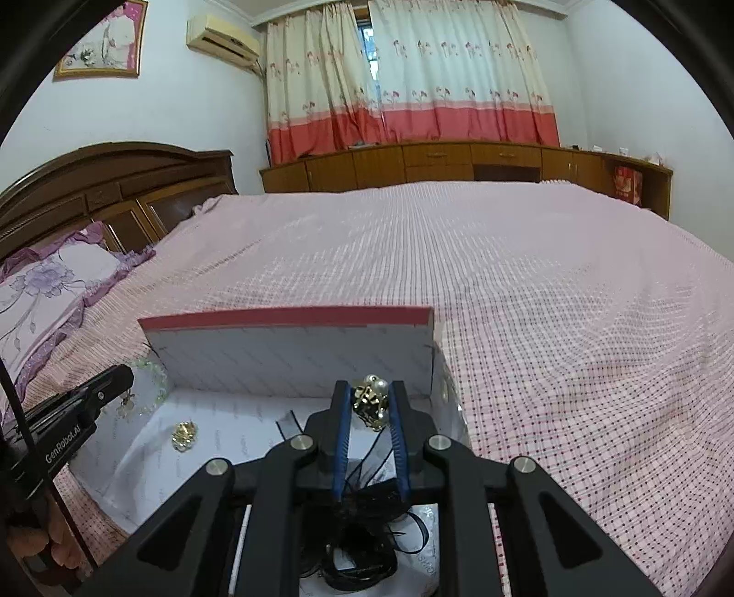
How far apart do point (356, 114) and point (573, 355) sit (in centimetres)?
233.3

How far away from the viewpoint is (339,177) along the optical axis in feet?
6.350

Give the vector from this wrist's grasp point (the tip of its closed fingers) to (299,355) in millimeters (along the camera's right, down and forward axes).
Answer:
(-51, -10, 71)

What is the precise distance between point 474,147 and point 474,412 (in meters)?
2.163

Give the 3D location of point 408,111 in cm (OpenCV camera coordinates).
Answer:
(34.6, -174.1, 188.3)

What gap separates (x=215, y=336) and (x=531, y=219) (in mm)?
638

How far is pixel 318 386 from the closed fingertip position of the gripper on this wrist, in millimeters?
98

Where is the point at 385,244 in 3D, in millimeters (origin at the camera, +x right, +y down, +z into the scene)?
(32, -132, 491)

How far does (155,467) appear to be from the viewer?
158 mm

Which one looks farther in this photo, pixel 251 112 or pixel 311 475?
pixel 251 112

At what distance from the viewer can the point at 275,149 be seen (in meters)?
1.976

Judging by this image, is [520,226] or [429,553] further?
[520,226]

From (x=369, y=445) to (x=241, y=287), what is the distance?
13.60 inches

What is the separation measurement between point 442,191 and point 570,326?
2.554ft

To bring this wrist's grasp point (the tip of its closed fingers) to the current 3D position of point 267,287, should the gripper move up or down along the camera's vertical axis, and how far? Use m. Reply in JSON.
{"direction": "up", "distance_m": 0.084}

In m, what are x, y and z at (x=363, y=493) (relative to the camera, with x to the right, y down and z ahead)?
(-0.002, 0.079, 0.109)

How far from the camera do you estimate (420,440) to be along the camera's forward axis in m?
0.079

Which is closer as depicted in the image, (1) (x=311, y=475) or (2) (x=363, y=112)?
(1) (x=311, y=475)

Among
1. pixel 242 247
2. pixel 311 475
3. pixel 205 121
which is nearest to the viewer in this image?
pixel 311 475

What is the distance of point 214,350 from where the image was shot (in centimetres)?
21.2

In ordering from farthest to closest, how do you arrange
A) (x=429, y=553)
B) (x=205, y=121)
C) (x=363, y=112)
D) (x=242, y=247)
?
(x=363, y=112)
(x=205, y=121)
(x=242, y=247)
(x=429, y=553)

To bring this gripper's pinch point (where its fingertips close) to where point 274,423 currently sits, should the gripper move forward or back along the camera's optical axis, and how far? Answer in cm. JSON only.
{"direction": "forward", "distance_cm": 7.3}

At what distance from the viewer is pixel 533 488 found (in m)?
0.054

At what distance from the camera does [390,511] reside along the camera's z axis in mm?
104

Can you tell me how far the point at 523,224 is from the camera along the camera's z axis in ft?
1.656

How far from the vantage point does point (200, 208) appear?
1.045 metres

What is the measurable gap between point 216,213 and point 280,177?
1278mm
